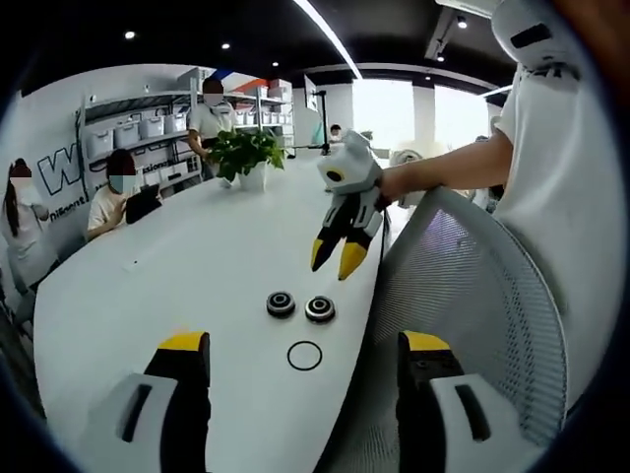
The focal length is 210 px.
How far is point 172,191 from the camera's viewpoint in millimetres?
2416

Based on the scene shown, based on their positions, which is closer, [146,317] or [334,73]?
[146,317]

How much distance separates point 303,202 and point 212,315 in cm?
52.8

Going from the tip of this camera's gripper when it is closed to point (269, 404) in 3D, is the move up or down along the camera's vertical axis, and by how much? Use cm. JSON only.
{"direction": "down", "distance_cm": 12.4}

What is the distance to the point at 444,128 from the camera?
13.539 feet

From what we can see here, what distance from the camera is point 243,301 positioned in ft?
1.06

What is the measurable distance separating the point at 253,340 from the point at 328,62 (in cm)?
557.3

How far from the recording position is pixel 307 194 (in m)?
0.81

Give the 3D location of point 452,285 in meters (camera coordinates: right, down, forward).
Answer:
(0.165, 0.053, 0.197)

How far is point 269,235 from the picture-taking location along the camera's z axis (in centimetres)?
52.7

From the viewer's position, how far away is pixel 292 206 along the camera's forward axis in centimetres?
70.1

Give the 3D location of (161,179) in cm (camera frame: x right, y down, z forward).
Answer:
(-180.8, -72.8, 198.1)

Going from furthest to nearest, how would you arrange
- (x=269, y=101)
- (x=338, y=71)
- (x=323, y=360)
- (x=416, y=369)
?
(x=338, y=71) > (x=269, y=101) > (x=323, y=360) > (x=416, y=369)

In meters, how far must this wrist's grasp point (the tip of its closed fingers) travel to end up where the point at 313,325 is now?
0.17

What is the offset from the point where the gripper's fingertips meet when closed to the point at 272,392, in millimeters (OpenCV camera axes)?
(-47, 116, 72)

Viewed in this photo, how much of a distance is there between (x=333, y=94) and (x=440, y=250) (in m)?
6.17

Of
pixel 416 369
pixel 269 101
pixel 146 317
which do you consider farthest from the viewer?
pixel 269 101

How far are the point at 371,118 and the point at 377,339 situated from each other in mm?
5844

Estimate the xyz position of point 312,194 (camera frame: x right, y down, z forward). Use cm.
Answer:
(0.8, -17.8, 81.0)

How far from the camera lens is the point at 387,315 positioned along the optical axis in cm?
28.4

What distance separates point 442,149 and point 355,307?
19.409 feet

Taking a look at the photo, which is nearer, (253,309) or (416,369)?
(416,369)

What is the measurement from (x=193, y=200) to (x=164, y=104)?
2448 millimetres

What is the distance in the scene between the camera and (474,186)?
0.877 ft

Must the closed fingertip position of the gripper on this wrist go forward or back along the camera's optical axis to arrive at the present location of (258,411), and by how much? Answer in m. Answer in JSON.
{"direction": "forward", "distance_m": 0.049}

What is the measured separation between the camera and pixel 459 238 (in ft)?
0.72

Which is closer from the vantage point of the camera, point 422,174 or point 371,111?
point 422,174
